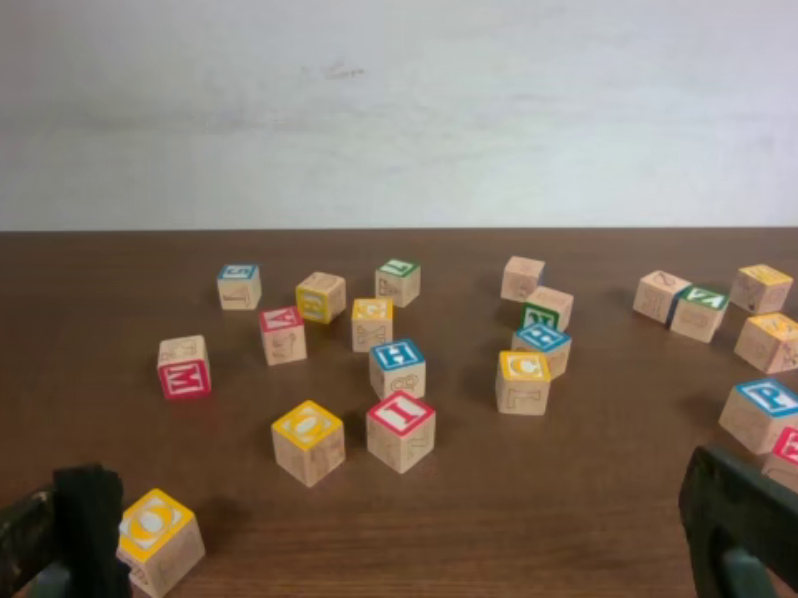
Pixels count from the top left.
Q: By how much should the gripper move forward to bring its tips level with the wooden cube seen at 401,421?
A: The remaining forward travel before the fingers are even with the wooden cube seen at 401,421 is 17.8 cm.
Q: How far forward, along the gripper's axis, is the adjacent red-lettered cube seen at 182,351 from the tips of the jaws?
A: The forward offset of the adjacent red-lettered cube seen at 182,351 from the gripper's fingertips along the gripper's axis is 25.0 cm.
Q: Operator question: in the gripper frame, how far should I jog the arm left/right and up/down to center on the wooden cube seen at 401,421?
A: Aligning the claw with the wooden cube seen at 401,421 in gripper coordinates takes 1.0 cm to the right and 12.7 cm down.
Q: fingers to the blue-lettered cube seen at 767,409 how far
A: Measured from the fingertips, the blue-lettered cube seen at 767,409 is 32.2 cm away.
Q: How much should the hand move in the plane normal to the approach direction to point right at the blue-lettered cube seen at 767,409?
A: To line the gripper up with the blue-lettered cube seen at 767,409 in its own frame, it should move 22.9 cm to the right and 12.7 cm down.
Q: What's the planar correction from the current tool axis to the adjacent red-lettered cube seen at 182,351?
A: The alignment correction needed for the adjacent red-lettered cube seen at 182,351 in the end effector's frame is 14.1 cm to the left and 12.5 cm down.
